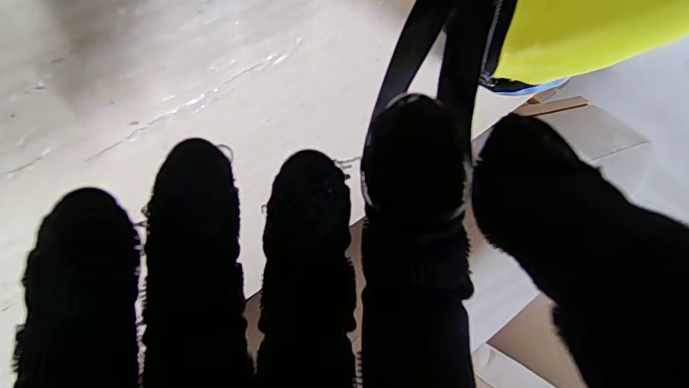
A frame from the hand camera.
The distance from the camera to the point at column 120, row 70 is 133 mm.
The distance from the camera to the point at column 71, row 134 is 141 mm.
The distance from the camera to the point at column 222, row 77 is 166 mm.
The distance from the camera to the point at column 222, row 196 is 96 mm.
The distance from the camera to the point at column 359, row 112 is 266 mm.
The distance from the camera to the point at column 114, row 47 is 126 mm.
